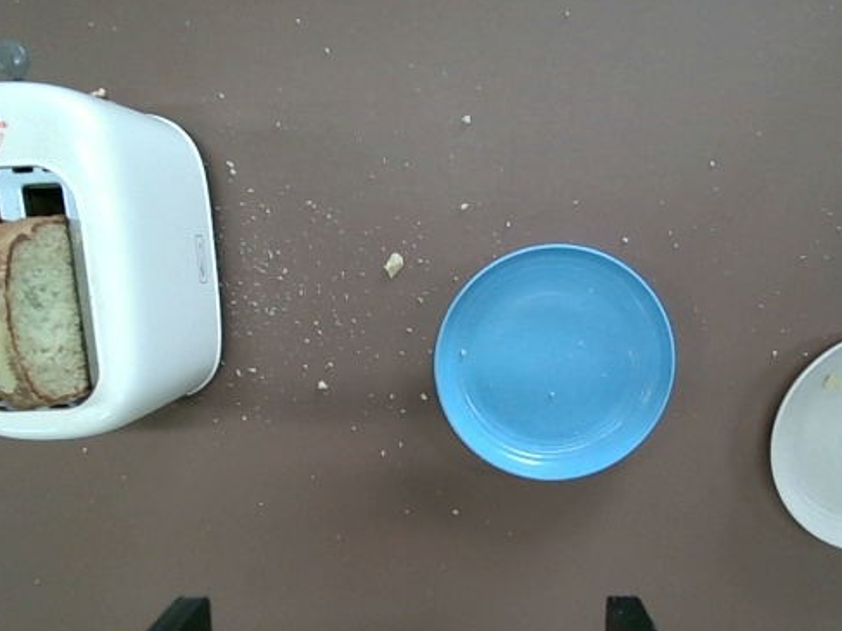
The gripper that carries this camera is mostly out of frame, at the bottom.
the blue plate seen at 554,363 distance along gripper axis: 0.41 metres
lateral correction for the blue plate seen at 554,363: right
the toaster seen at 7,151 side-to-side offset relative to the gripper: 0.26 metres left
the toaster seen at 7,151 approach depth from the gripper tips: 0.25 metres
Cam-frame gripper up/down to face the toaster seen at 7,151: up
